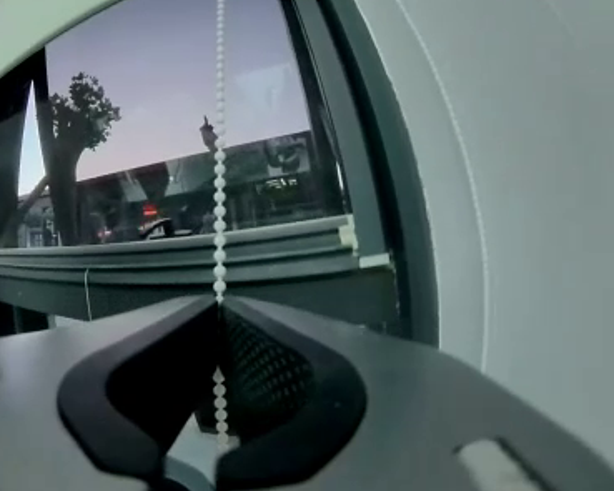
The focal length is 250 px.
Weighing pixel <85, 308> against pixel <378, 72> for camera distance, the nearer is pixel <378, 72>.
Measured point to point, pixel <378, 72> and pixel <4, 220> are 80 cm apart.
Pixel <383, 283> is at a depth of 32 cm.
Between pixel <420, 175> and pixel <110, 300>, the more distant from the lens is pixel <110, 300>.
The estimated distance from pixel <420, 175> to pixel <258, 288> is 22 cm.
